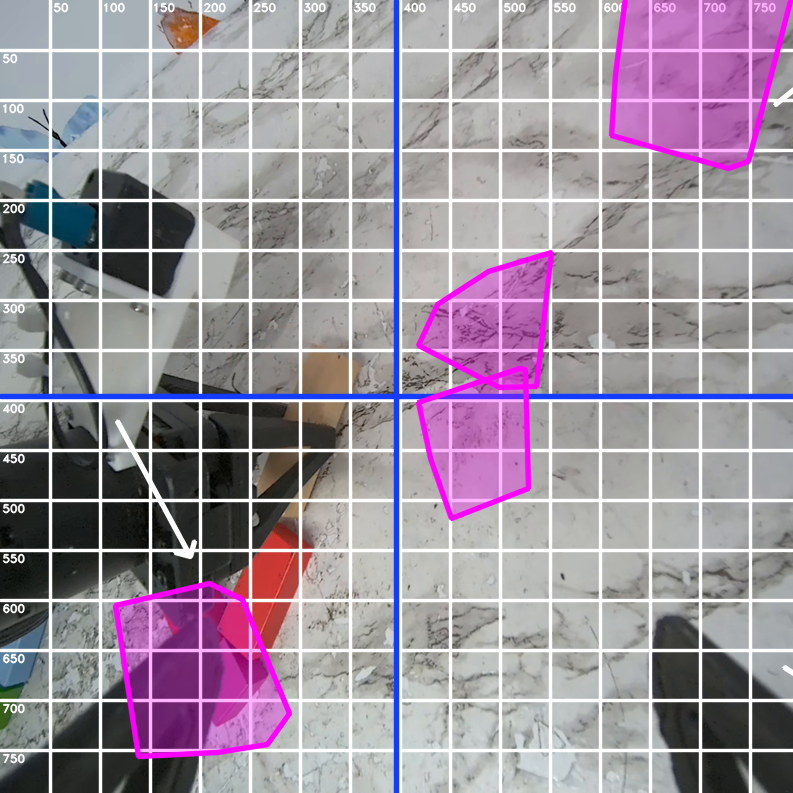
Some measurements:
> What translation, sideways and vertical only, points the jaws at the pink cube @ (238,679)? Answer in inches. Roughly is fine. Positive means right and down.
[-4, +6]
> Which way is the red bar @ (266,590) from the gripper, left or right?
left
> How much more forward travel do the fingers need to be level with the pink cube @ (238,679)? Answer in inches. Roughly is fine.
3
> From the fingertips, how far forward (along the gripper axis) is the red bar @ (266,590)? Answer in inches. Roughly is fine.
4
